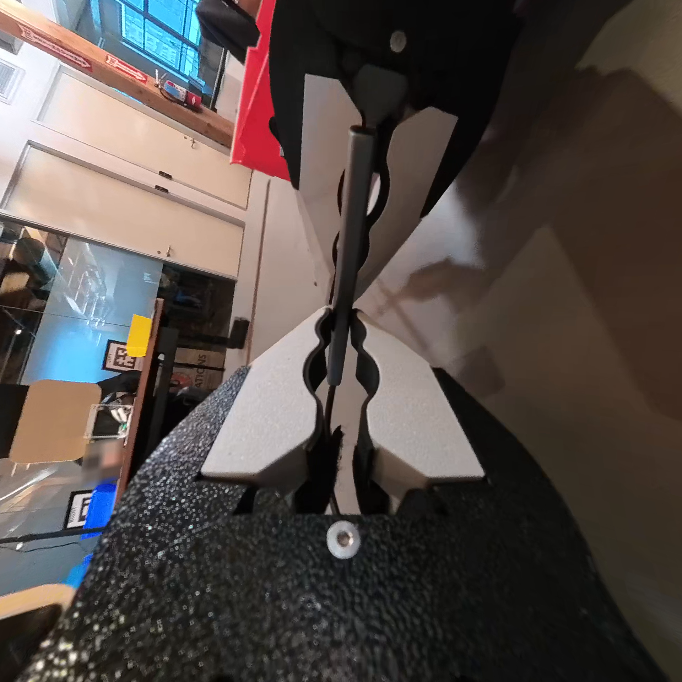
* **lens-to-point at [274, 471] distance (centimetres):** 6.5
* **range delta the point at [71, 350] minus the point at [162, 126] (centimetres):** -102.4
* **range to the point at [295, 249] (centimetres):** 40.1
